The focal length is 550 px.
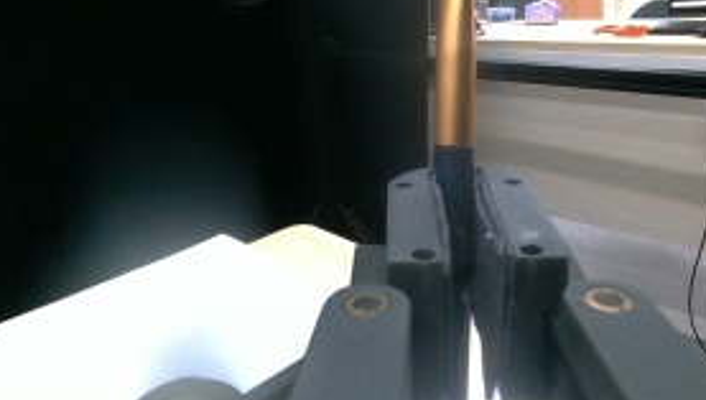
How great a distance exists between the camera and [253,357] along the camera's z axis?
16.24 inches

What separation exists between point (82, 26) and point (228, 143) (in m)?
0.43

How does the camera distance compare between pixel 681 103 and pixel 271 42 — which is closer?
pixel 681 103

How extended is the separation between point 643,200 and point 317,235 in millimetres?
1029

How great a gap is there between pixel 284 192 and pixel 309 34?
45.7 centimetres

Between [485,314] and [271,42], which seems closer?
[485,314]

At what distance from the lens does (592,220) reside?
1.44 meters

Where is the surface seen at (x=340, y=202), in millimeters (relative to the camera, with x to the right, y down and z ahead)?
(-33, 7, 1616)

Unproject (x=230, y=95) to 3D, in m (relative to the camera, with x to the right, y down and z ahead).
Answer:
(-0.315, -0.274, 1.472)

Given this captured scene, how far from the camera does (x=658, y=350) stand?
0.192 feet

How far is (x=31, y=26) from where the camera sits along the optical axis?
1.14 meters

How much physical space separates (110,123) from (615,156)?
1.20 m

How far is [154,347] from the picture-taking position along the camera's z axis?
17.27 inches

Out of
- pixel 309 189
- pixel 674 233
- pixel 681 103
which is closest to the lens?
pixel 681 103

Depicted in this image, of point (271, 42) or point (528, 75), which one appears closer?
point (528, 75)

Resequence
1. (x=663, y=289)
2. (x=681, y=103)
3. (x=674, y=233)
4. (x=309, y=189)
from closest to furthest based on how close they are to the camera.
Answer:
(x=681, y=103) < (x=674, y=233) < (x=663, y=289) < (x=309, y=189)

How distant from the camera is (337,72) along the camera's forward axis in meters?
1.45

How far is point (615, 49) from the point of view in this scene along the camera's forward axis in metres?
1.21

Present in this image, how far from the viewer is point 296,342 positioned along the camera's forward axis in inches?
16.66

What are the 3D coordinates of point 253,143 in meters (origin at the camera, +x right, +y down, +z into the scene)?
(-0.267, -0.154, 1.539)

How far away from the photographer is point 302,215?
1.69 meters

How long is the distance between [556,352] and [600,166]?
144.0 cm

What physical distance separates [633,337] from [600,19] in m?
2.03
